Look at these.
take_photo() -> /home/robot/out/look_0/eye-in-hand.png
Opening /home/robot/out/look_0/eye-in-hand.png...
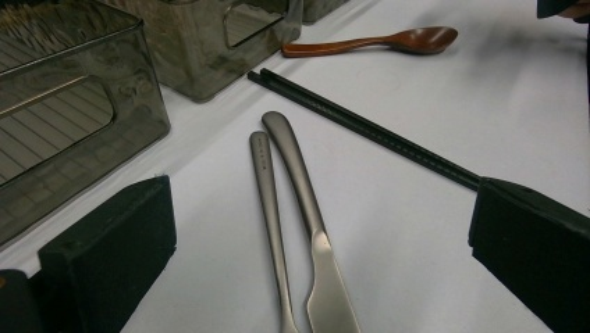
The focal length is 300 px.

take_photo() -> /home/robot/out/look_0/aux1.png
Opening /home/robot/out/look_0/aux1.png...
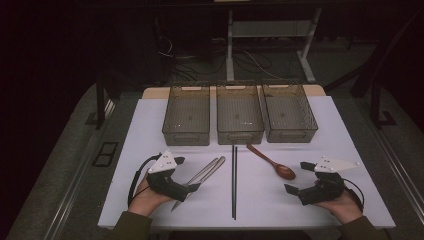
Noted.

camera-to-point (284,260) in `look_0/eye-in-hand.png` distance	15 cm
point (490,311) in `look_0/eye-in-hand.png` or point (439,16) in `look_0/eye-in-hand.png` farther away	point (439,16) in `look_0/eye-in-hand.png`
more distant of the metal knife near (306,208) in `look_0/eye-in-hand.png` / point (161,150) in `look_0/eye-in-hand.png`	point (161,150) in `look_0/eye-in-hand.png`
